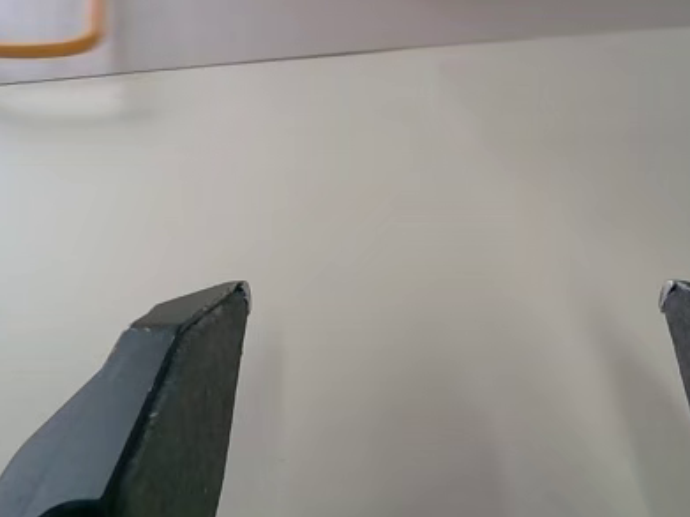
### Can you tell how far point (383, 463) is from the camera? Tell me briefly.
The picture puts point (383, 463) at a depth of 114 millimeters.

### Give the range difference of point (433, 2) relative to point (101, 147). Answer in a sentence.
Compared with point (101, 147), point (433, 2) is farther from the lens by 52 millimeters.

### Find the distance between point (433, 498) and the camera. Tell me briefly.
Point (433, 498) is at a depth of 110 millimeters.

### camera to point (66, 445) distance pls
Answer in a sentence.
The estimated depth of point (66, 445) from the camera is 66 millimeters.

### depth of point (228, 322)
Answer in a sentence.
In this image, the depth of point (228, 322) is roughly 99 millimeters.

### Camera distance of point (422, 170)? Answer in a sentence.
From where the picture was taken, point (422, 170) is about 166 millimeters away.

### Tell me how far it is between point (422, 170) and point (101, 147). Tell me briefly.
The 3D distance between point (422, 170) and point (101, 147) comes to 75 millimeters.

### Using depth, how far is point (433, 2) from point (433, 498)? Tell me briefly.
Straight-line distance, point (433, 2) to point (433, 498): 164 millimeters.

